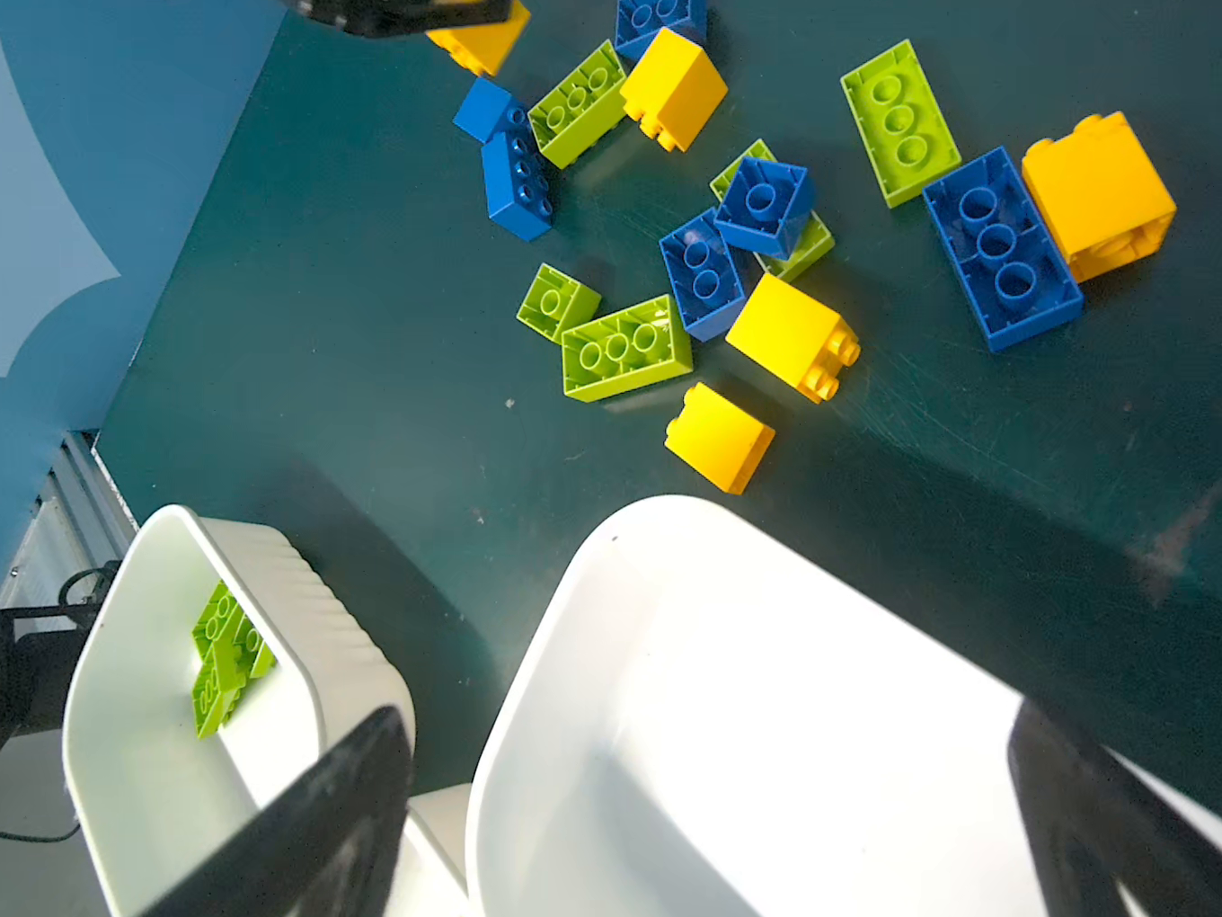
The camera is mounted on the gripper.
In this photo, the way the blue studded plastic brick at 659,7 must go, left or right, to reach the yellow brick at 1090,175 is right.
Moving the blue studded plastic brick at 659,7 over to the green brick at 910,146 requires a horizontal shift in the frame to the right.
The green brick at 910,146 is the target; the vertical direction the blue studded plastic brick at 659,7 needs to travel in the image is down.
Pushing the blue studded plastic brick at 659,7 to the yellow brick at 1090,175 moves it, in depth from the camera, closer
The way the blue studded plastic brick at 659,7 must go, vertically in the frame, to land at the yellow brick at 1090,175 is down.
